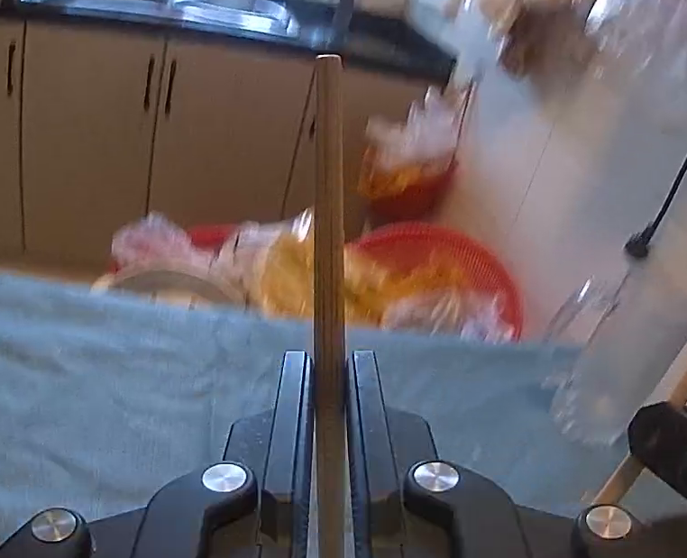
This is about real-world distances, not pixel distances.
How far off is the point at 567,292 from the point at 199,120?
0.94 meters

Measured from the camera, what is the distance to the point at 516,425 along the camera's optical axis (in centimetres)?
46.5

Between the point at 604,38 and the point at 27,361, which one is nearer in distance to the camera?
the point at 27,361

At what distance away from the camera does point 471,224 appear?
1152 mm

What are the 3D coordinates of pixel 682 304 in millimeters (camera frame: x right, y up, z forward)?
(293, -28, 417)

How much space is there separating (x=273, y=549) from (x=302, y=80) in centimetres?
131.2

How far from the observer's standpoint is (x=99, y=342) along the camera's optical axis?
41.3 centimetres

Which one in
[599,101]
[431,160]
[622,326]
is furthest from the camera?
[431,160]

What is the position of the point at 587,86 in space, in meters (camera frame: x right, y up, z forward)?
(0.396, 0.302, 0.792)

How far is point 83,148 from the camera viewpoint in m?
1.28

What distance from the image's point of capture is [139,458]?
34.2 centimetres

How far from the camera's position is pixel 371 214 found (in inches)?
51.31

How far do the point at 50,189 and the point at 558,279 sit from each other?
1.25m

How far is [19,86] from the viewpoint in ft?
3.77

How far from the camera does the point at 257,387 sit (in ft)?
1.40

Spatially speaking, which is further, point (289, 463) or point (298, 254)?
point (298, 254)

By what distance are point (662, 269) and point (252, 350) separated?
1.690 ft

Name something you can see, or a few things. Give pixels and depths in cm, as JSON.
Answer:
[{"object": "wooden chopstick", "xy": [328, 346], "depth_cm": 11.1}]
